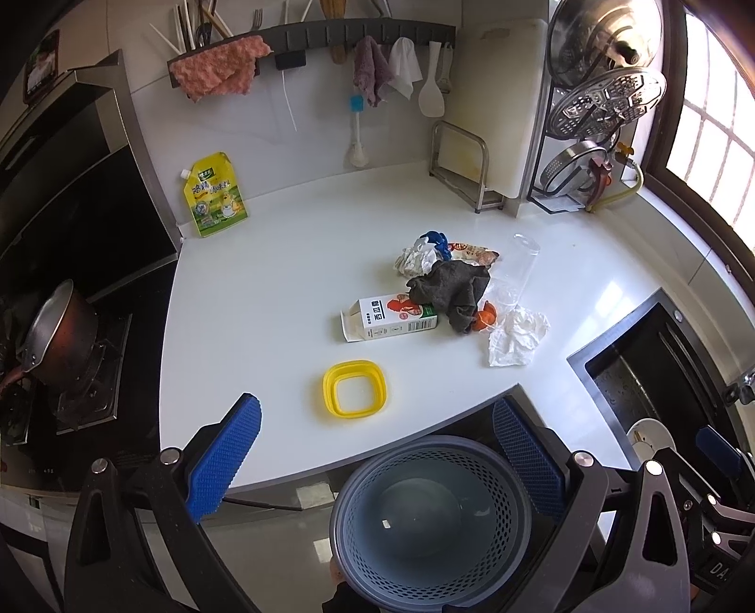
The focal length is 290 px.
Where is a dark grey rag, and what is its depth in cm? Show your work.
Location: (454, 286)
Edge pixels: (414, 278), (478, 301)
Apparent size = √((478 - 414)² + (301 - 278)²) = 68 px
Real size ≈ 9.3 cm
Distance from the camera = focal length · real size / apparent size = 290 · 9.3 / 68 = 39.7 cm
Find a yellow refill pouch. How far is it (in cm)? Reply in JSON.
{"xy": [211, 190], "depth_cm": 52.6}
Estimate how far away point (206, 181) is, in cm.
51.1
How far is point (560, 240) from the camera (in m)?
0.532
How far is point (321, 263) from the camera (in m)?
0.488
